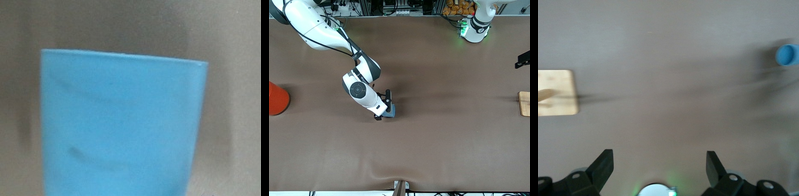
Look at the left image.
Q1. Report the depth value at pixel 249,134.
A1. Maybe 190 mm.

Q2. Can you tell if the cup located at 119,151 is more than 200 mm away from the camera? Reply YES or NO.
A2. NO.

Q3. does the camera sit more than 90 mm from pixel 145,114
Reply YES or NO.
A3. YES.

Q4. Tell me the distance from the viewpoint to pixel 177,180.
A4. 163 mm from the camera.

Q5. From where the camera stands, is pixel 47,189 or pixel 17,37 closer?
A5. Pixel 47,189 is the nearer one.

